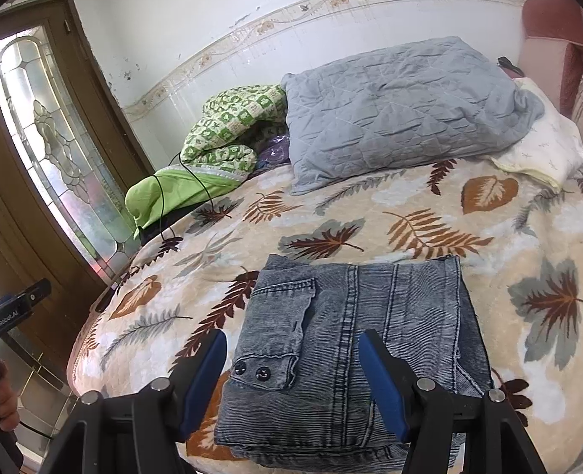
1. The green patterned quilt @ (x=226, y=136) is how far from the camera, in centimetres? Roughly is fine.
The green patterned quilt @ (x=226, y=136) sits about 72 cm away.
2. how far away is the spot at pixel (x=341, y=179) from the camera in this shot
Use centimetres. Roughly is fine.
Estimated at 61 cm.
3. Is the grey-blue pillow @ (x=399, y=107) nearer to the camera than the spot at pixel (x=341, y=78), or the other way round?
It's the grey-blue pillow @ (x=399, y=107).
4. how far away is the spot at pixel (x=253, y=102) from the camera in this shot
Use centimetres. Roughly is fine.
The spot at pixel (x=253, y=102) sits about 70 cm away.
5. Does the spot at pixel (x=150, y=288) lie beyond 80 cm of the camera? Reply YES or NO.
NO
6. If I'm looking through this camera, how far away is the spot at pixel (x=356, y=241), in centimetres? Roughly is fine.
Its depth is about 39 cm.
